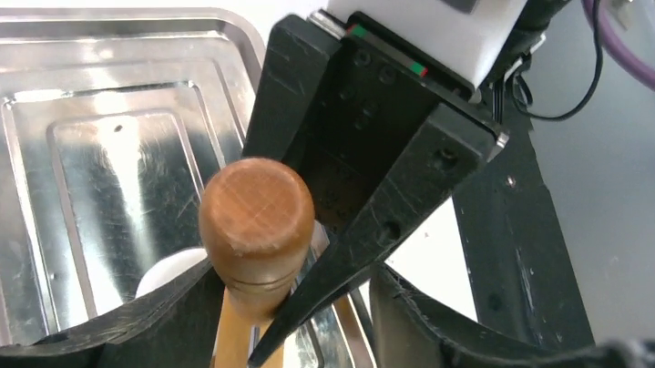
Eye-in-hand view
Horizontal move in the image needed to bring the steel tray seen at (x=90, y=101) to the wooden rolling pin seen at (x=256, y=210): right.
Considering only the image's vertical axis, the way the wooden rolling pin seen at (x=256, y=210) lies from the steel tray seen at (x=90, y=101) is down.
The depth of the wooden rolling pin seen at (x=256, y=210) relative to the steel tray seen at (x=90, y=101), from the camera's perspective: closer.
